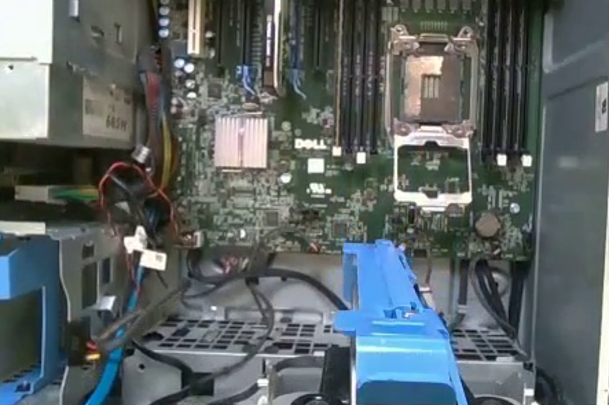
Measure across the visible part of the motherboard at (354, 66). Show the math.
Real span: about 30.9 cm
Endpoints: (170, 60), (538, 73)
Span in pixels = sqrt((538 - 170)^2 + (73 - 60)^2) = 368 px
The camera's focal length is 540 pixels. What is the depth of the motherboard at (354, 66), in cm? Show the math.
Depth = focal length * real span / span in pixels = 540 * 30.9 / 368 = 45.3 cm
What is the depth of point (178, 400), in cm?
37.5
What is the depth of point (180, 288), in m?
0.452
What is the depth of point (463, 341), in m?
0.435
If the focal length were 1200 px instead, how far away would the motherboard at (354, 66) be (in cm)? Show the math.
Depth = focal length * real span / span in pixels = 1200 * 30.9 / 368 = 100.8 cm
